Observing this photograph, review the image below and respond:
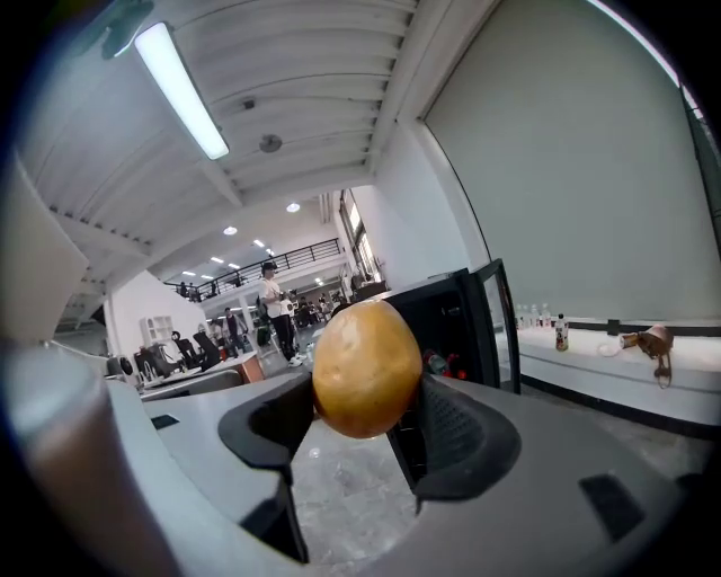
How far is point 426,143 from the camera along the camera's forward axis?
1346mm

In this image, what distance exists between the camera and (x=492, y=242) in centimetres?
127.4

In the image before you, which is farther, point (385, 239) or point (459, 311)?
point (385, 239)

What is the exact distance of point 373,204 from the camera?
293.0 centimetres

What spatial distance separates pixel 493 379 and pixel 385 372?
1.755ft

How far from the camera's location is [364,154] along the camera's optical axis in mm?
2233

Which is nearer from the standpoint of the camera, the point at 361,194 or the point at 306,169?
the point at 306,169

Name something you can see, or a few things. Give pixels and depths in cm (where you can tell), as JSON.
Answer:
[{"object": "fruit", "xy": [366, 367], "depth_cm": 7.3}, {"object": "fridge", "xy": [450, 327]}]

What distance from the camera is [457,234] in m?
1.367

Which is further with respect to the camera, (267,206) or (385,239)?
(385,239)

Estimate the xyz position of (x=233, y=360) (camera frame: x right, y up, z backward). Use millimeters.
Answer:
(-1781, -959, -1944)

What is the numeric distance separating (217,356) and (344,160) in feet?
11.730

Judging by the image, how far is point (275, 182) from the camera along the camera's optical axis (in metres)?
2.148

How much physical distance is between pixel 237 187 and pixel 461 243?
2.888 metres

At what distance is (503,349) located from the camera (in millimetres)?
600

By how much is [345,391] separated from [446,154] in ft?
6.806

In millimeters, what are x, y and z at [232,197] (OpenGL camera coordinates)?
(-1765, 1270, -1824)

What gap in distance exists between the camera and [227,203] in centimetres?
198.1
